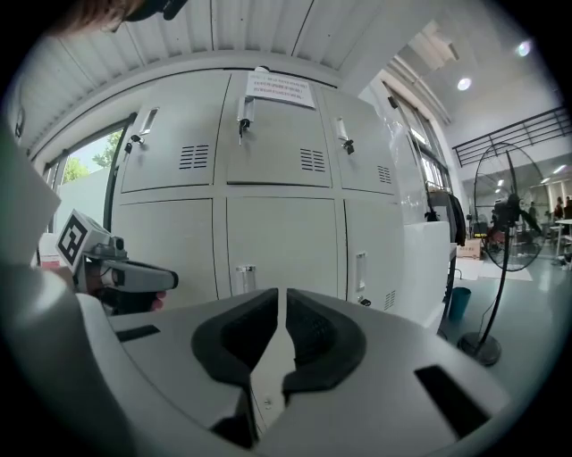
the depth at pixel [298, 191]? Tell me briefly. Seen from the camera, pixel [298, 191] lies at a depth of 314 mm.
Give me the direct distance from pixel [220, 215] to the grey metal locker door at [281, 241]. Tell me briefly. Going straight from pixel [220, 215] to the grey metal locker door at [281, 241] covers 144 mm.
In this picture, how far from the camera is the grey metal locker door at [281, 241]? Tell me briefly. The grey metal locker door at [281, 241] lies at roughly 296 mm from the camera.
